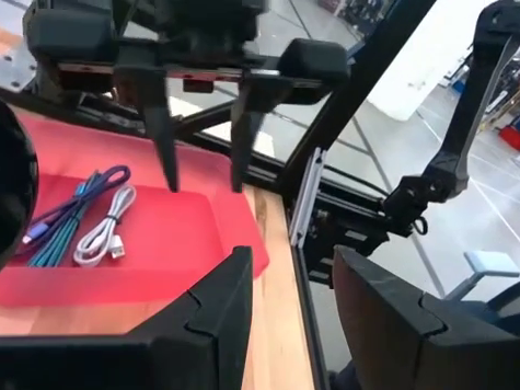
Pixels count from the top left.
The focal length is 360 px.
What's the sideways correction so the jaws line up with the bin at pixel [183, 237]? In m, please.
0.105 meters left.
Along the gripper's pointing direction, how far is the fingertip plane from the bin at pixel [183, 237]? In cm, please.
28.4 centimeters along the approach axis.
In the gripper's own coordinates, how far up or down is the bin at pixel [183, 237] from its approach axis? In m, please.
You'd move 0.130 meters down.
